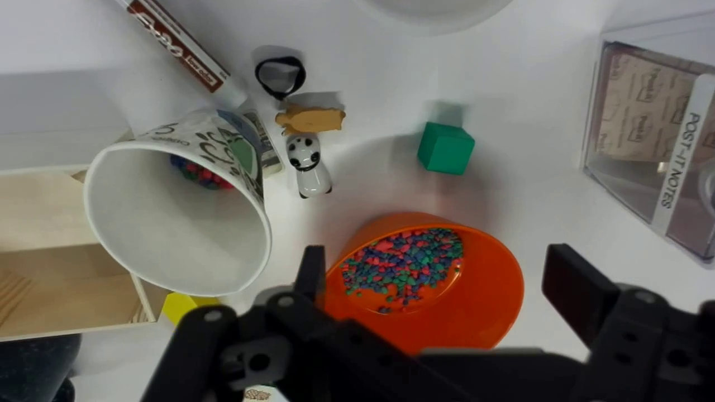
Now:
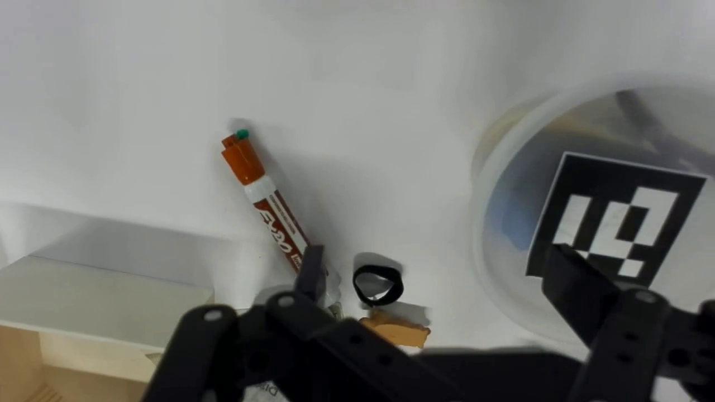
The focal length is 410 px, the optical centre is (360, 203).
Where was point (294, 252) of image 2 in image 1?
[186, 54]
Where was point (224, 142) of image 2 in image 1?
out of view
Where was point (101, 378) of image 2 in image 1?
[58, 250]
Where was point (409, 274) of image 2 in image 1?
[310, 61]
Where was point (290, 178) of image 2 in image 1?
out of view
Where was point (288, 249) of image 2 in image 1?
[179, 52]
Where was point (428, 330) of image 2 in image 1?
[343, 113]
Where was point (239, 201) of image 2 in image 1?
[114, 16]
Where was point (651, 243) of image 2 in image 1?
out of view
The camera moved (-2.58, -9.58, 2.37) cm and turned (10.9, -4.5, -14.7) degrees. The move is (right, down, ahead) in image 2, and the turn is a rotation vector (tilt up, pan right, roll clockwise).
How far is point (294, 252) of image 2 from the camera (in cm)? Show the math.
In image 1: (186, 54)
Lens distortion: small
Corrected for the turn = (186, 54) rotated by (-10.9, 4.5, 14.7) degrees = (261, 108)
Disparity in y = 108 − 252 = -144 px
Pixels from centre = 108 − 203 = -95 px
Depth = (focal length × move down − pixels from centre × move ahead) ÷ disparity = (410 × (-9.58) − (-95) × 2.37) ÷ (-144) = (-3927.8 − (-225.15)) ÷ (-144) = -3702.65 ÷ (-144) = 25.7 cm
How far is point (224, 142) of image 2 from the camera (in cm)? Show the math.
In image 1: out of view, so can't triangulate
Estimated depth ≈ 23.7 cm
